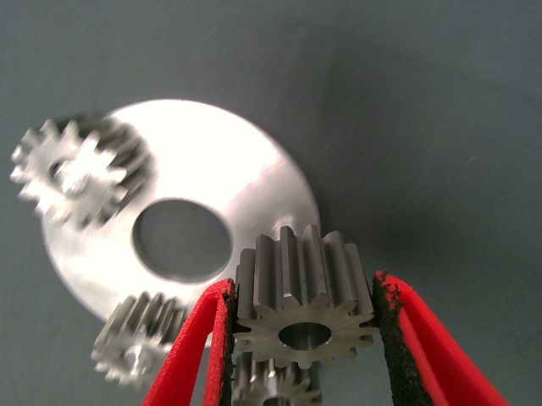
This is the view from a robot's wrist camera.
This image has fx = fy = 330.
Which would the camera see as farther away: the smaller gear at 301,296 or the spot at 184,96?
Checking the smaller gear at 301,296 against the spot at 184,96, the farther from the camera turns out to be the spot at 184,96.

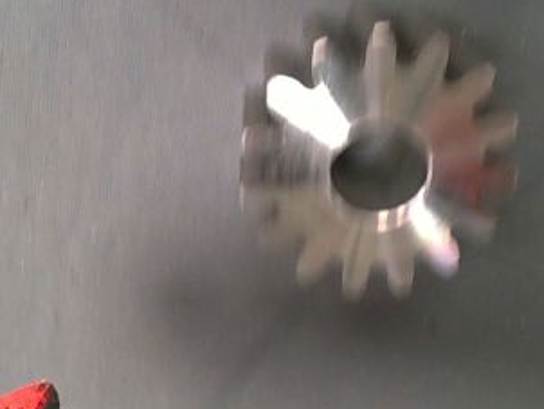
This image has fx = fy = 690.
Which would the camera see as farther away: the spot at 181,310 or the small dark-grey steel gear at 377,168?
Checking the spot at 181,310 against the small dark-grey steel gear at 377,168, the farther from the camera turns out to be the spot at 181,310.

